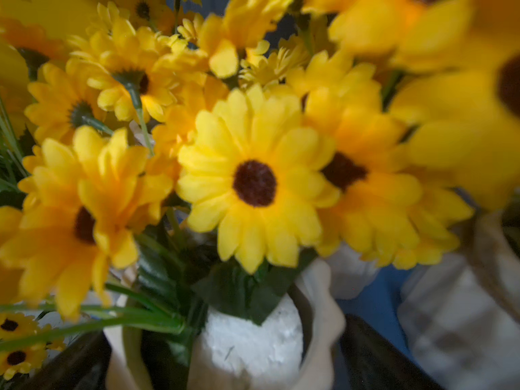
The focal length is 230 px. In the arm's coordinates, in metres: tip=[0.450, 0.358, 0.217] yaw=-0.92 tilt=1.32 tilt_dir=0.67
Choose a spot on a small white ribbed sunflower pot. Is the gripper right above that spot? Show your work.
Small white ribbed sunflower pot: at (129, 386)
Spot straight below the gripper: (234, 328)
Error right in the image ≈ -0.030 m
Error up in the image ≈ -0.023 m
Image right, in the arm's axes = (cos(yaw), sin(yaw)) = (cos(-0.92), sin(-0.92)) = (0.606, -0.796)
Image up, in the arm's axes = (-sin(yaw), cos(yaw)) = (0.796, 0.606)
Move = error right × image right + error up × image up = -0.030 × (0.606, -0.796) + (-0.023) × (0.796, 0.606) = (-0.036, 0.010) m
Goal = tip + move = (0.450, 0.358) + (-0.036, 0.010) = (0.414, 0.368) m
Distance to move = √((-0.036)² + 0.010²) = 0.037 m
Lined up (within 0.02 m)? 0.037 ≥ 0.02, so no
